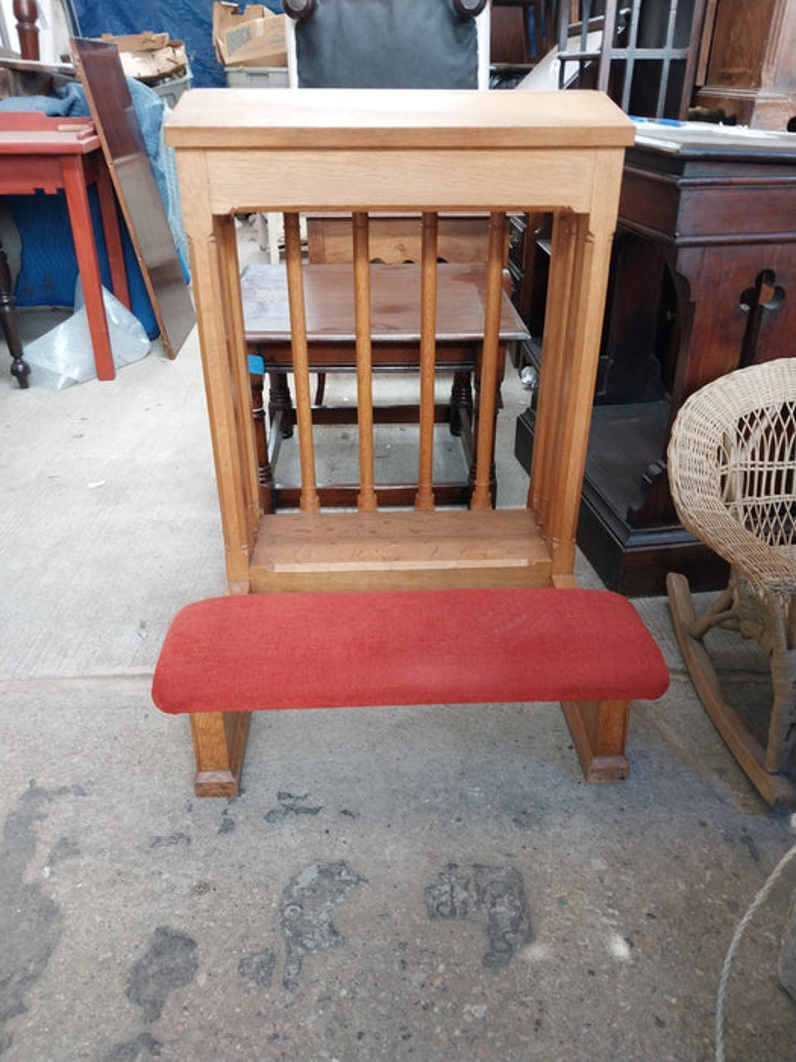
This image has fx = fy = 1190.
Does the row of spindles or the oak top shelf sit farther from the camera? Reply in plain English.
The row of spindles, it's more distant.
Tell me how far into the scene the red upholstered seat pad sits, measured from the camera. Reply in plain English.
1.53 m, roughly.
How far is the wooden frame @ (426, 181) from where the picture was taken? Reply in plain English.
1.54 m.
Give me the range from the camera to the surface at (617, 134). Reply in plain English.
It's 1.53 m away.
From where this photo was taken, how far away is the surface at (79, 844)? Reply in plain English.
Approximately 1.57 m.
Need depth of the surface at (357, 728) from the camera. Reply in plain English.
1.77 m from the camera.
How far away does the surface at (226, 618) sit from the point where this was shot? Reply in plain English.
The camera is 1.59 m from the surface at (226, 618).
